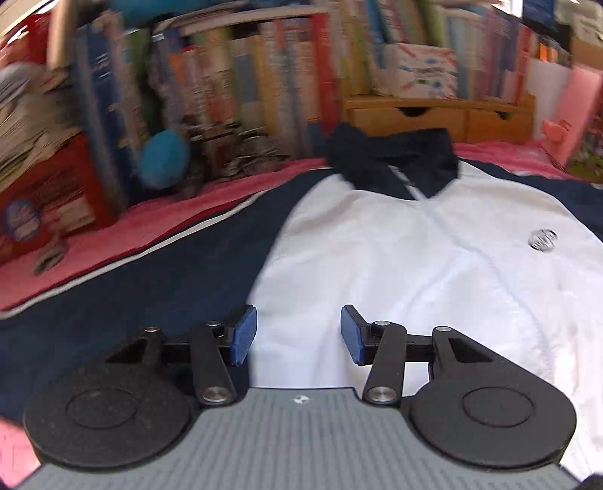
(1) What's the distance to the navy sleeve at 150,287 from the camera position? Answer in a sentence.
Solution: The z-distance from the camera to the navy sleeve at 150,287 is 21.0 cm.
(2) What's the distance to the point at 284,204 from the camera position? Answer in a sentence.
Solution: The z-distance from the camera to the point at 284,204 is 27.9 cm.
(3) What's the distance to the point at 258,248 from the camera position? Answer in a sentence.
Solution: The z-distance from the camera to the point at 258,248 is 23.8 cm.
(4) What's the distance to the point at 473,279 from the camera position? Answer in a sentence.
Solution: The z-distance from the camera to the point at 473,279 is 19.0 cm.
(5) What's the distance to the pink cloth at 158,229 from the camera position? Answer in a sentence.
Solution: The z-distance from the camera to the pink cloth at 158,229 is 30.8 cm.
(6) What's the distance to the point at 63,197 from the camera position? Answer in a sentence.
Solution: The z-distance from the camera to the point at 63,197 is 29.6 cm.
